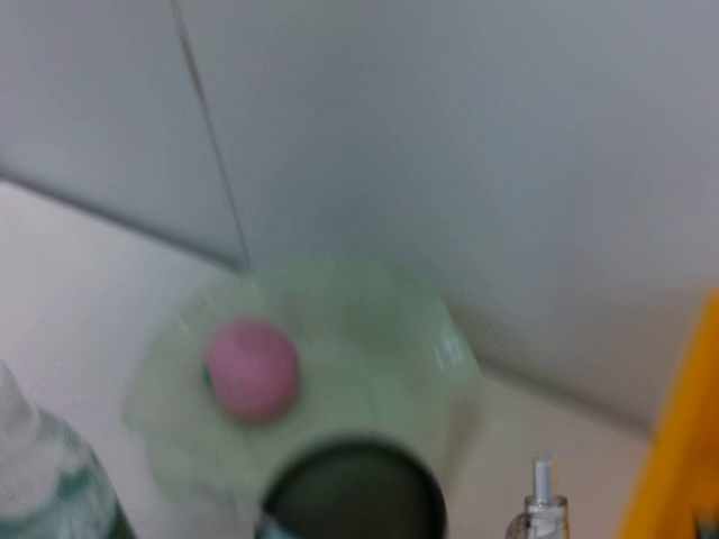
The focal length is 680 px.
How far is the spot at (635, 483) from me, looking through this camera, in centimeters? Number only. 40.8
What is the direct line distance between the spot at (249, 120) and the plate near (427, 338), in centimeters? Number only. 19.8
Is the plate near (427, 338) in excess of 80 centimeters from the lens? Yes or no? no
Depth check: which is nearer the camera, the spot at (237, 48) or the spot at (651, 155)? spot at (651, 155)
